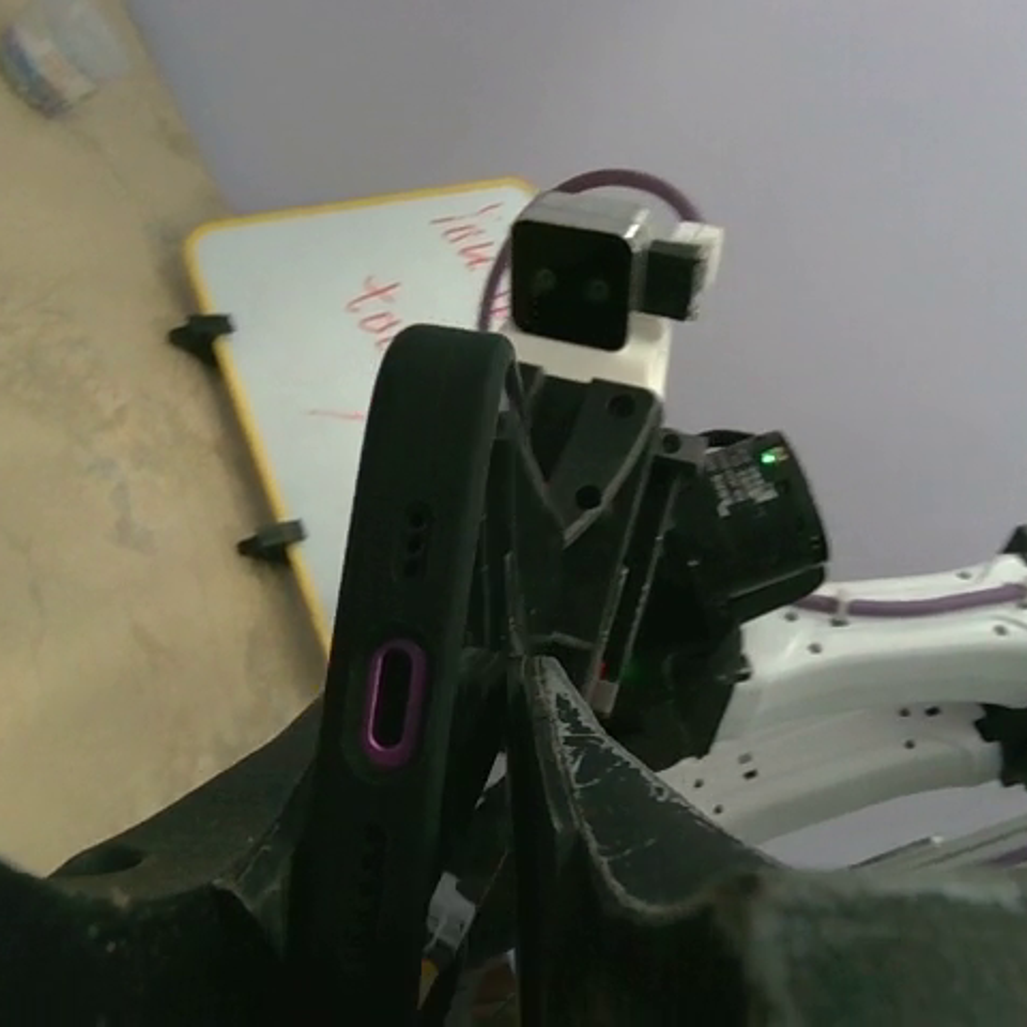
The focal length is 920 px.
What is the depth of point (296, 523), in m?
0.57
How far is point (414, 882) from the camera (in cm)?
8.3
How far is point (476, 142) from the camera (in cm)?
78.4
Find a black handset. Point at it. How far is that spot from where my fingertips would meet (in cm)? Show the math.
Where the fingertips would meet: at (455, 678), depth ≈ 14.8 cm
Black handset: at (366, 856), depth ≈ 8.3 cm
Forward = object depth - fingertip depth = 8.3 - 14.8 = -6.5 cm
Right of the fingertips ≈ -0.5 cm
Down from the fingertips ≈ 0.5 cm
Straight-line distance = √(forward² + right² + down²) = √((-6.5)² + (-0.5)² + 0.5²) = 6.5 cm
